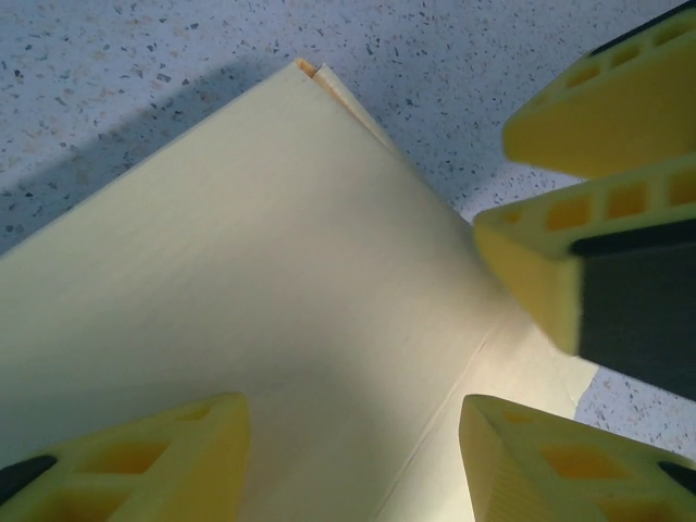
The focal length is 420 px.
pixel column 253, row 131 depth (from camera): 12.1 cm
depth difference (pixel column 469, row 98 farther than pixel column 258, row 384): 12.7 cm
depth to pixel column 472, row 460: 8.5 cm
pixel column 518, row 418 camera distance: 7.7 cm
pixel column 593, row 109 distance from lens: 13.0 cm
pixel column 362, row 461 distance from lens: 10.2 cm
